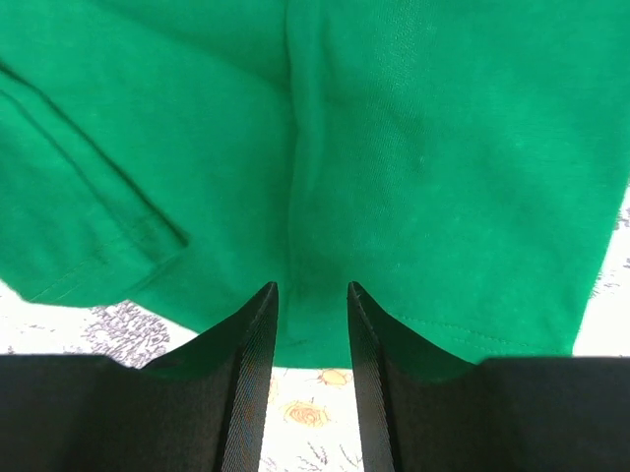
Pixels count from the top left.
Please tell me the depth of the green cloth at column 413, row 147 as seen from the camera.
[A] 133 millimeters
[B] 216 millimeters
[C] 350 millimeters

A

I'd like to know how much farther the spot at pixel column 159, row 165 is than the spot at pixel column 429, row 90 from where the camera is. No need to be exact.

25 millimeters

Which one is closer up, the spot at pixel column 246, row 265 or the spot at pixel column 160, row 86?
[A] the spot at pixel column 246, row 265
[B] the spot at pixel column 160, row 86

B

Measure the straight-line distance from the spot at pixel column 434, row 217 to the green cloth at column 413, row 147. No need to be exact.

30 millimeters

